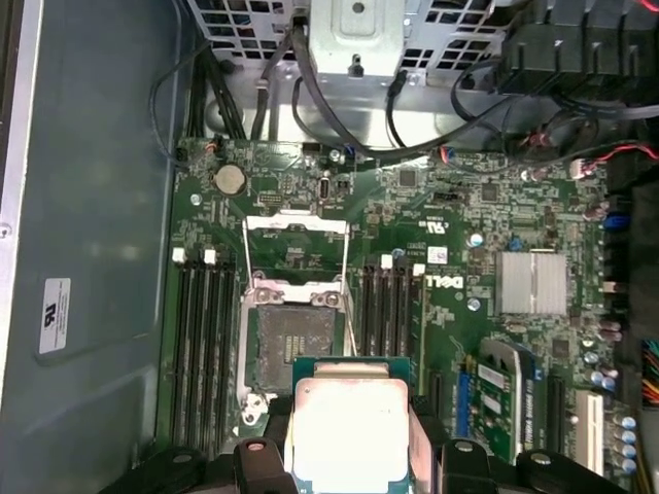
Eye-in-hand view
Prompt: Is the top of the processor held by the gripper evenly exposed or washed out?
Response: Washed out by glare

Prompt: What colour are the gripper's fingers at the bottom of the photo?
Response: Mostly black

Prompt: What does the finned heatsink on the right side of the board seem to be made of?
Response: It seems to be made of metal.

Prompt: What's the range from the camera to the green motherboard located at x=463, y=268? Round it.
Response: 0.28 m

